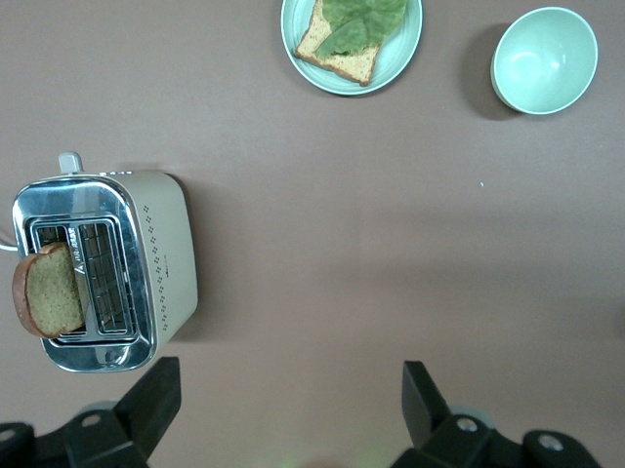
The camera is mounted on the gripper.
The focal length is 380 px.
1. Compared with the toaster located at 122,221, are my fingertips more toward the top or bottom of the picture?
bottom
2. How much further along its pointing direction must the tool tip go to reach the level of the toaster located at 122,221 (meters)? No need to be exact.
0.29m
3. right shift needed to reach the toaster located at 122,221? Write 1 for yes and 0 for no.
0
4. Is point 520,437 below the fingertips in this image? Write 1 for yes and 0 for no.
1
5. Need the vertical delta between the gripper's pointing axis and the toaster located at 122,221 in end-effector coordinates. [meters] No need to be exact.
0.06m up
